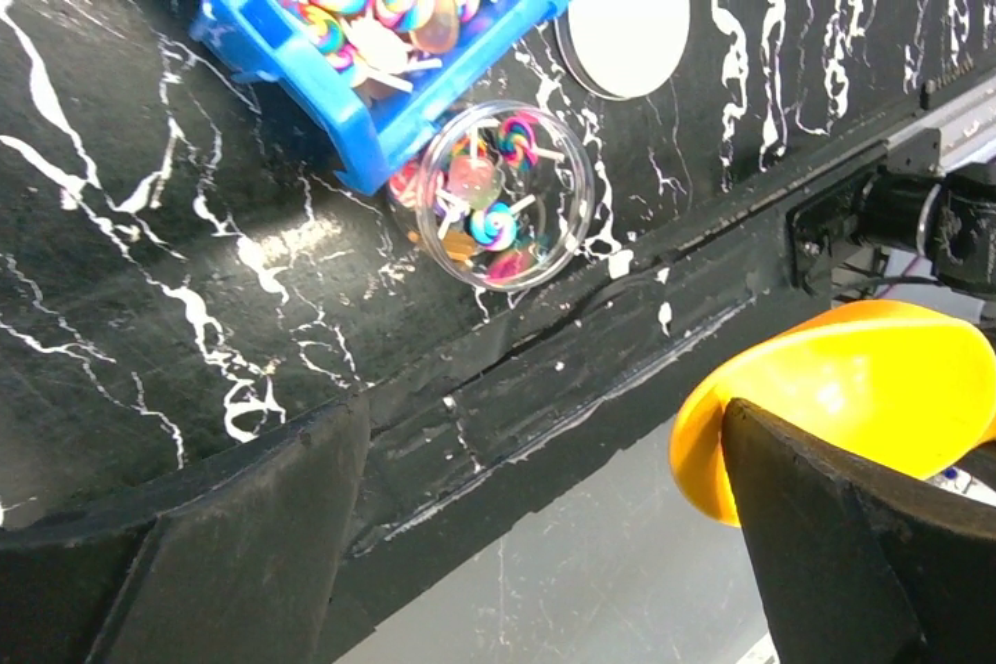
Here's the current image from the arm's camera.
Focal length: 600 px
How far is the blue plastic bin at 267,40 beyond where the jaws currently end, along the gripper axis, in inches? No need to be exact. 3 in
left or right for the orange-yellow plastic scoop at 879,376 right
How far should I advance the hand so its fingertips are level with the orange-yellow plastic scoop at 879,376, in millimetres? 15 mm
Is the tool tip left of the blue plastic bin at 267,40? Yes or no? no
